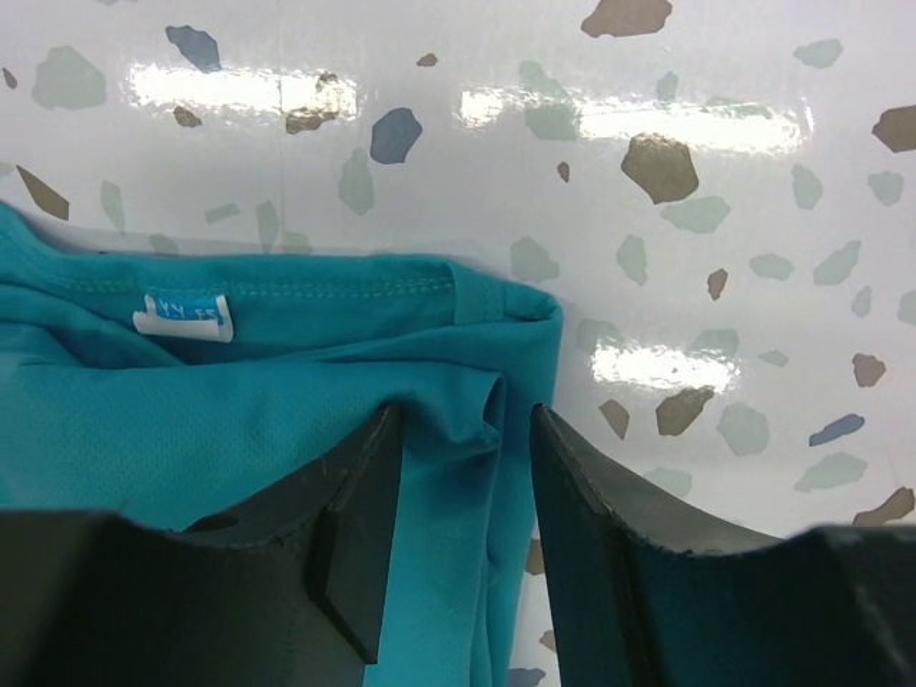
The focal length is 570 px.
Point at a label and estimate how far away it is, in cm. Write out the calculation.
Position in the image: (183, 318)
Opposite edges: (133, 312), (230, 319)
Span in pixels = sqrt((230 - 133)**2 + (319 - 312)**2) = 97 px
Actual span ~ 2.9 cm
Depth = focal length * actual span / span in pixels = 570 * 2.9 / 97 = 17.0 cm
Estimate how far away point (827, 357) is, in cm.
16.0
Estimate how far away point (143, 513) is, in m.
0.144
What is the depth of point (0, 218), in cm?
16.1
